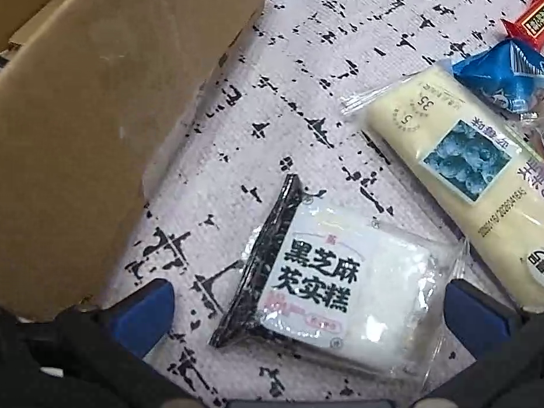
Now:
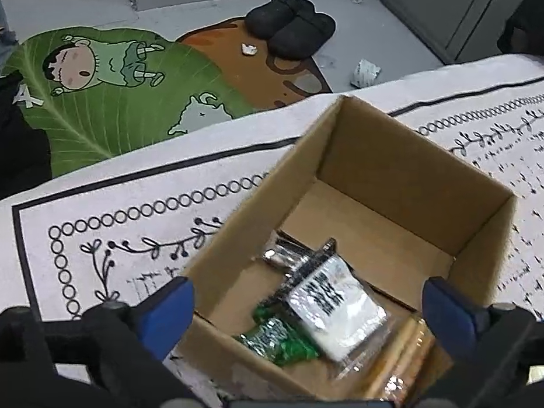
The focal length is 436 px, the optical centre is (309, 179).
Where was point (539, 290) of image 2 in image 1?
[429, 28]
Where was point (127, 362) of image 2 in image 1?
on the gripper
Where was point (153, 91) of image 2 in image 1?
hidden
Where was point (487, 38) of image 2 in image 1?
out of view
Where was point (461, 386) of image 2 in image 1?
on the gripper
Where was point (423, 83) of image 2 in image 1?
out of view
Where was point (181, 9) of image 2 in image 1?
out of view
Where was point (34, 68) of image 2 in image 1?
out of view
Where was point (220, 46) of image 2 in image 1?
out of view
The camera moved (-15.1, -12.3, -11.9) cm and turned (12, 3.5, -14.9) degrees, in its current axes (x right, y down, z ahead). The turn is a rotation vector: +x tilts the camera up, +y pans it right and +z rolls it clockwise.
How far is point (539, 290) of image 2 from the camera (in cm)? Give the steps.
In image 1: (429, 28)
Lens distortion: too large to triangulate
Depth by eye ≈ 36.1 cm
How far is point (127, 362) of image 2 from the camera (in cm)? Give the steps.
In image 1: it moves with the camera, so can't triangulate
Depth by eye ≈ 7.1 cm
